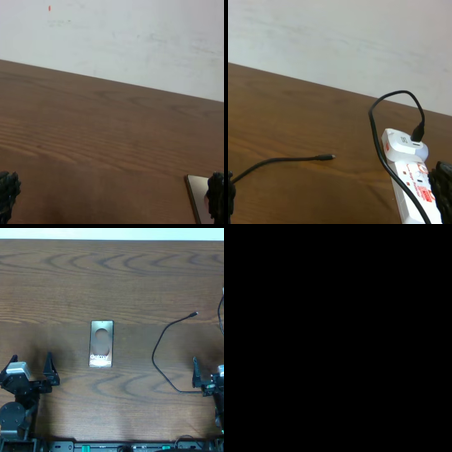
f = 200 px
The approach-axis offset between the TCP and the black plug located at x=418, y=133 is 23 cm.
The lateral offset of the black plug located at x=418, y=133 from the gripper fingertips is 16 cm right.
